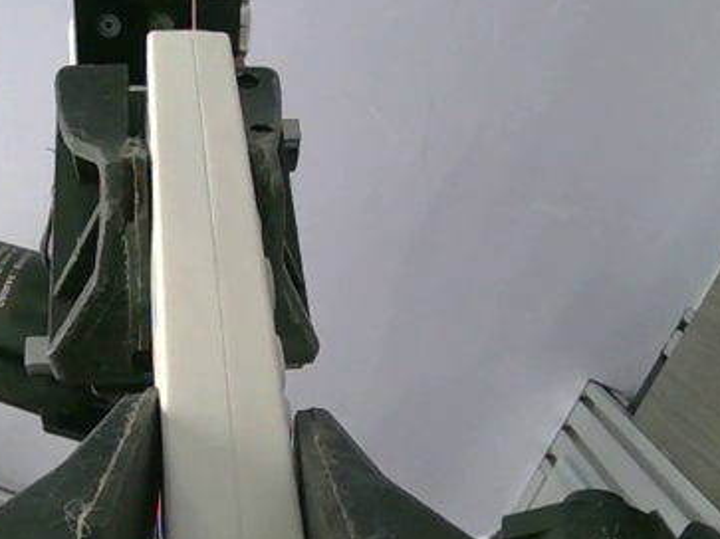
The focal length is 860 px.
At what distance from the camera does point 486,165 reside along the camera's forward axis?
2.301ft

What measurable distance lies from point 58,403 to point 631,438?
46.7 centimetres

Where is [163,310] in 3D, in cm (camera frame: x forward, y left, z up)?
(13.9, 3.3, -0.7)

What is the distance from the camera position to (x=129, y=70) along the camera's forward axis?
0.973ft

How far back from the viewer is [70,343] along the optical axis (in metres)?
0.207

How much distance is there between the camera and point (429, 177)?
699 mm

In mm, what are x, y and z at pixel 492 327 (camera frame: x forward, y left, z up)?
(736, -108, -50)

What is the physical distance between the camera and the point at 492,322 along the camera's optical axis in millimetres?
735

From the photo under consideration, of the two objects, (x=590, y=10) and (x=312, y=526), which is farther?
(x=590, y=10)

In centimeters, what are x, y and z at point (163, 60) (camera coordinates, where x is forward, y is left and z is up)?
(19.5, 4.5, 4.8)

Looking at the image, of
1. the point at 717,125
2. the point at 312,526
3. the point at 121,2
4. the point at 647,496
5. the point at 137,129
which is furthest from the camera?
the point at 717,125

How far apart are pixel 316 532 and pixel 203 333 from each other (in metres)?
0.045

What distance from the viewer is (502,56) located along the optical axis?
68.2 centimetres

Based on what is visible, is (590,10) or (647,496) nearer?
(647,496)

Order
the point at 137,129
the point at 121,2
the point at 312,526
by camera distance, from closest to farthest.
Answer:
the point at 312,526 → the point at 137,129 → the point at 121,2

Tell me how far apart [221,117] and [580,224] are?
0.578m

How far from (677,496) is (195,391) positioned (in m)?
0.533

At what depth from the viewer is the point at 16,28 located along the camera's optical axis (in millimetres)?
642

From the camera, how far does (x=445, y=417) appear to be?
75.2cm

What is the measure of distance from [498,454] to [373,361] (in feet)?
0.470

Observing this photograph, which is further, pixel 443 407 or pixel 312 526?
pixel 443 407

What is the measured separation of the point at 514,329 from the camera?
739 millimetres

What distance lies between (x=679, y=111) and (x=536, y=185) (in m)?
0.119
